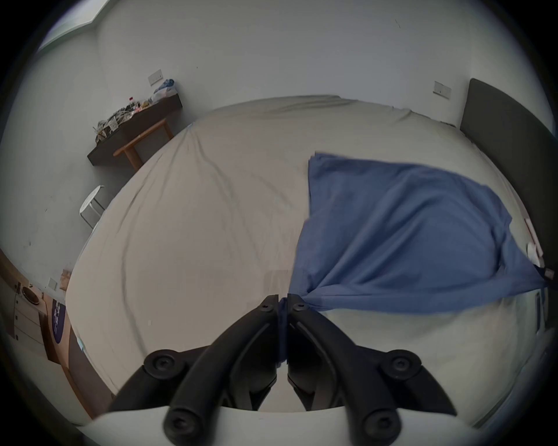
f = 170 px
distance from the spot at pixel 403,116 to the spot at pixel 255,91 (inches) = 38.9
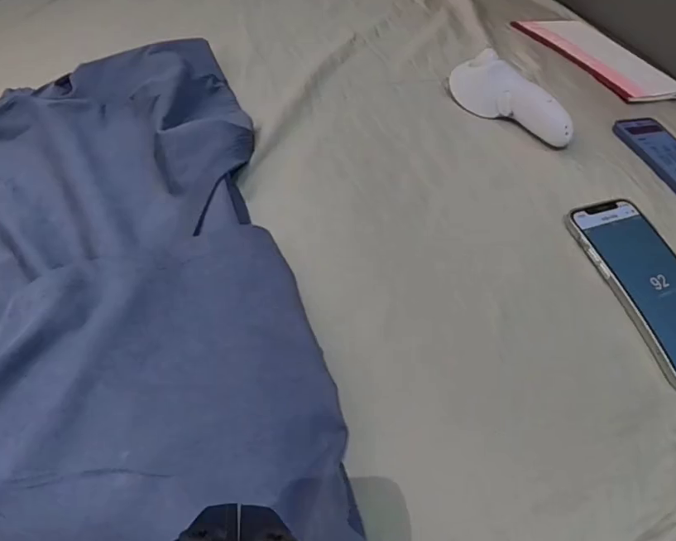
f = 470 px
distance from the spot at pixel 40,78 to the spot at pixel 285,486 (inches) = 22.3
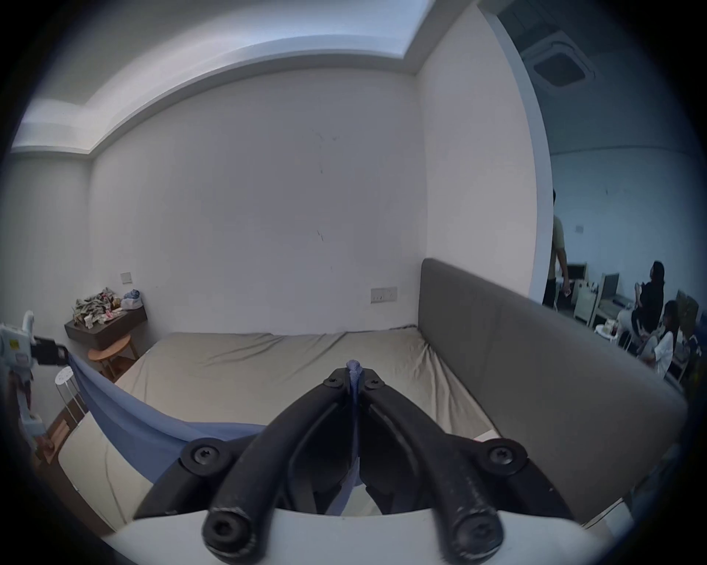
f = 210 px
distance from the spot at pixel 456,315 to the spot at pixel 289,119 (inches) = 57.3
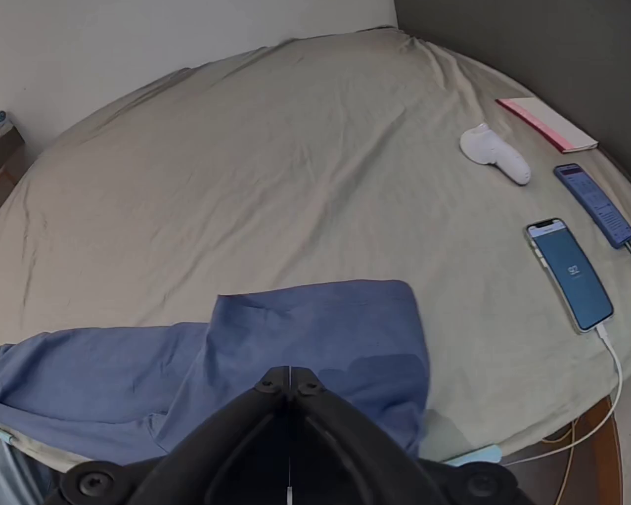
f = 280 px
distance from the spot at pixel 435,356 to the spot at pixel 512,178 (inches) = 11.5
